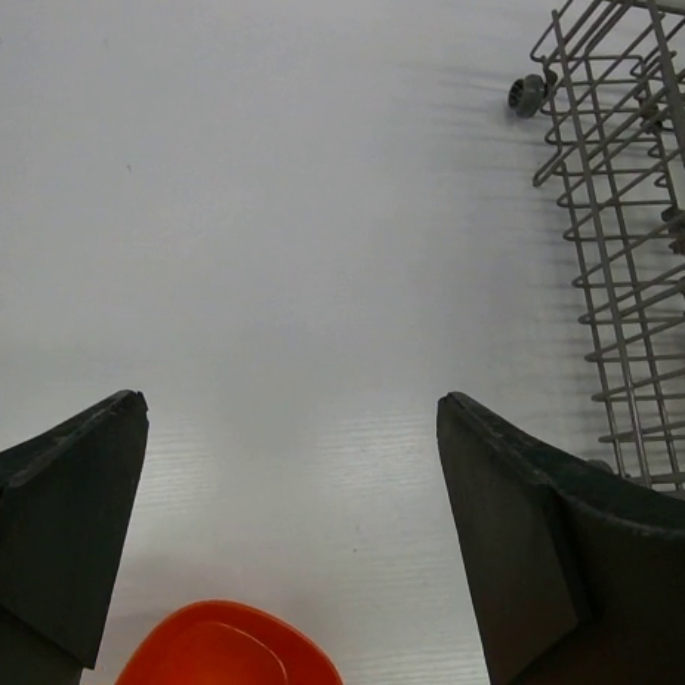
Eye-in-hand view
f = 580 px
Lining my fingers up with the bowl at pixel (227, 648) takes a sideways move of 46 mm to the left.
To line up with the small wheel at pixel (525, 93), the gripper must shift right.
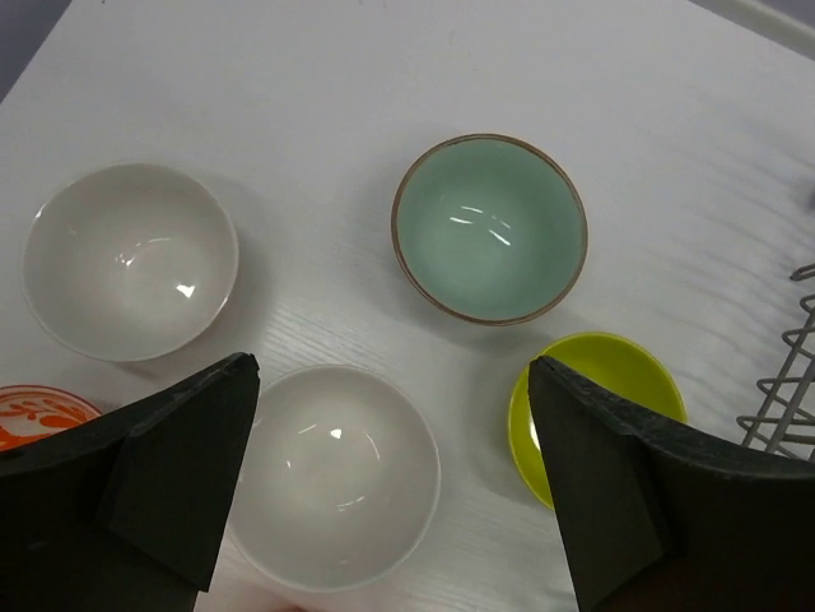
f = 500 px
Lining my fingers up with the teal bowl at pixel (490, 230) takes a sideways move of 61 mm to the right.
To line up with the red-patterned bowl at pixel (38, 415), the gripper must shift left.
